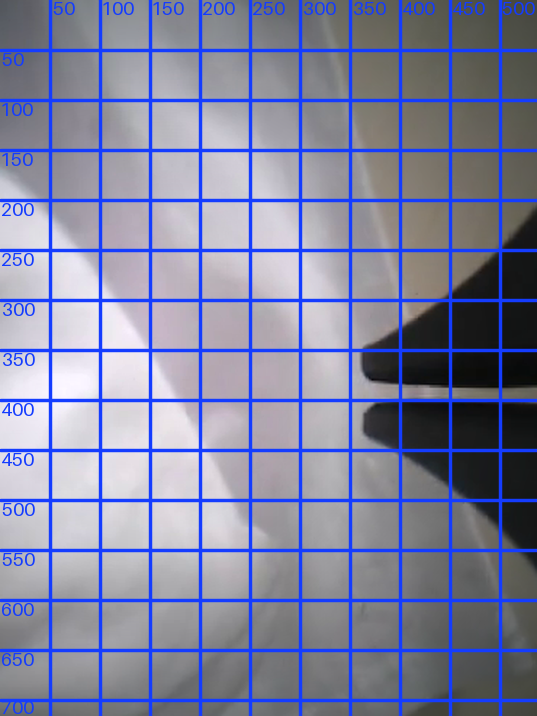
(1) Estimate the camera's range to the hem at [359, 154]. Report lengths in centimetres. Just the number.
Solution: 18.7
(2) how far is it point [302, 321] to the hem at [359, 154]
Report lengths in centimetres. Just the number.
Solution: 4.4
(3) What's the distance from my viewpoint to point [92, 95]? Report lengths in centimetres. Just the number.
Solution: 16.4
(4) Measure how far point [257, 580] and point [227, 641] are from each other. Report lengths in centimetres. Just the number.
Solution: 1.9
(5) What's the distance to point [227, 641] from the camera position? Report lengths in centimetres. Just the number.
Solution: 19.6
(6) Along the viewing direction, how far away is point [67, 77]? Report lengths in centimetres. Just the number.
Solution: 16.1
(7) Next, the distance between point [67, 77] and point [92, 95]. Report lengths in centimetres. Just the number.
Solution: 0.6
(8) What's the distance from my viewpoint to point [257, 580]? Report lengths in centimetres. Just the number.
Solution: 19.9
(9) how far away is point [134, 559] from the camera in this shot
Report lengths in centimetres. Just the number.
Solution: 18.5
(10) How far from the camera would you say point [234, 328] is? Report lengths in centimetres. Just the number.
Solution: 18.5
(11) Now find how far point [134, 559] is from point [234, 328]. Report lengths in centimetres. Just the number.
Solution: 6.6
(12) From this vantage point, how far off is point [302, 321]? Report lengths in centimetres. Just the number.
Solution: 19.1
